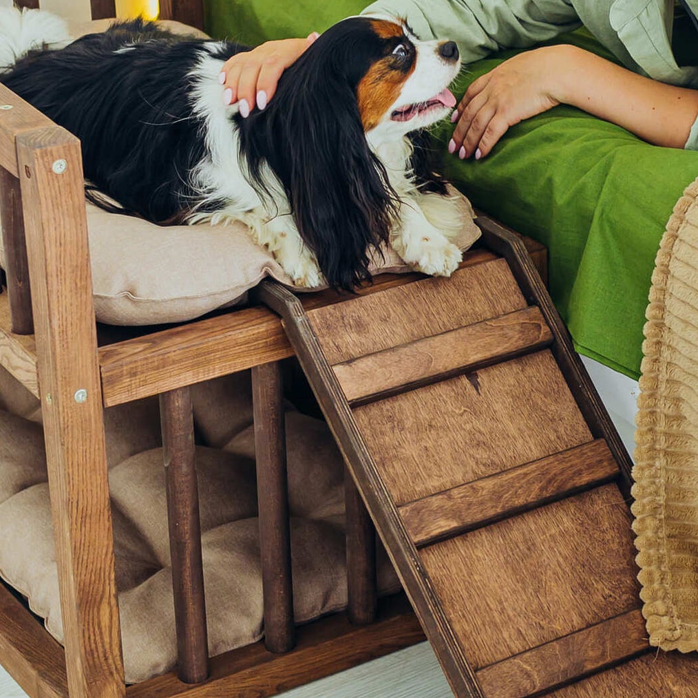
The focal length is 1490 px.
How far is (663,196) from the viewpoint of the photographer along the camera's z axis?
4.29 ft

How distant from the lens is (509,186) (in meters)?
1.47

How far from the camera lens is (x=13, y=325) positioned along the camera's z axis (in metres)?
1.29

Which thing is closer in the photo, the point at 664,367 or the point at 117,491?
the point at 664,367

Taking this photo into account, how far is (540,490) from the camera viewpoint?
4.37 ft

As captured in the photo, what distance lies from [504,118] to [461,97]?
3.9 inches

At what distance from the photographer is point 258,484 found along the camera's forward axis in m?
1.41

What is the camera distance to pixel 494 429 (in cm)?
134

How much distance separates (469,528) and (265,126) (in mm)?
396

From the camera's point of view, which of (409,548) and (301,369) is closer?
(409,548)

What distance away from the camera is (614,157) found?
136 centimetres

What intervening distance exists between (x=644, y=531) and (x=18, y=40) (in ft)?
2.81

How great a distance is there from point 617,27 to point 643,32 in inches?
1.2

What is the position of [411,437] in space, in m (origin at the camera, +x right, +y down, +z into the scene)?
(0.06, 0.08, 1.32)

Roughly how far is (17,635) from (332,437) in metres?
0.42

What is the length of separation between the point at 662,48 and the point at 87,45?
1.91ft

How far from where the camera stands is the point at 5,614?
151cm

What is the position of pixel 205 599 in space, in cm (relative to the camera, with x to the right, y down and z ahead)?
(-14, 24, 147)

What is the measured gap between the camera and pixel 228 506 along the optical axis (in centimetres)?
161

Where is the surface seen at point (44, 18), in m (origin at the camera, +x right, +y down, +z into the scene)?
(-0.34, -0.37, 1.67)
